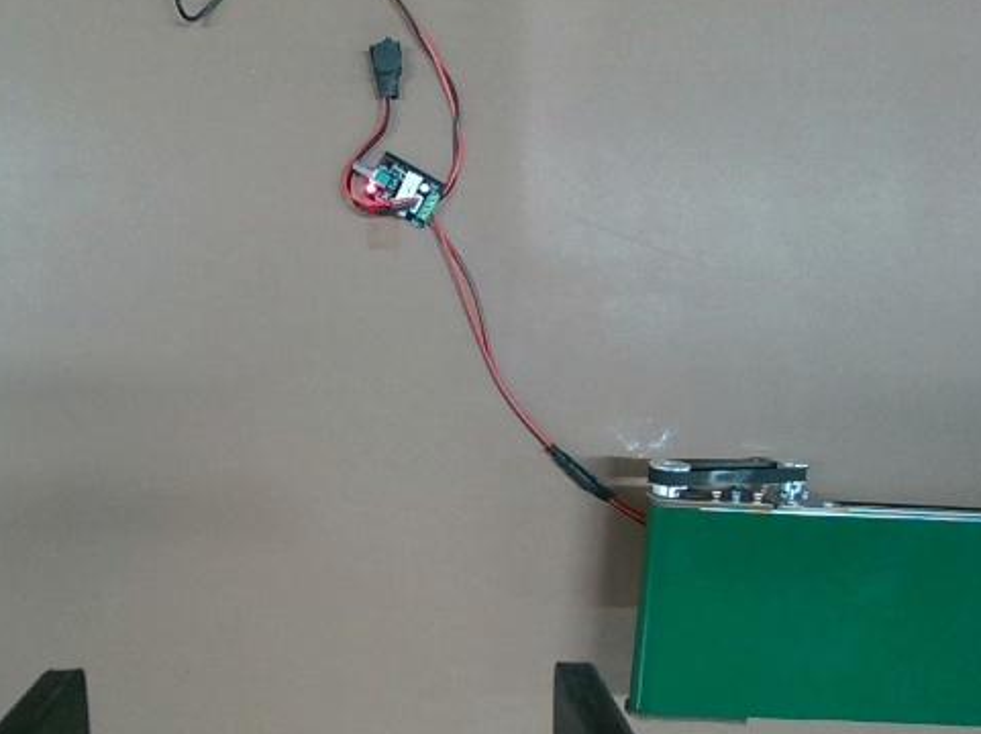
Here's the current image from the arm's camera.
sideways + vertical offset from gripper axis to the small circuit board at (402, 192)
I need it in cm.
Shift 2.9 centimetres to the right and 16.3 centimetres up.
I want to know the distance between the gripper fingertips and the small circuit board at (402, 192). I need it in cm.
43.7 centimetres away.
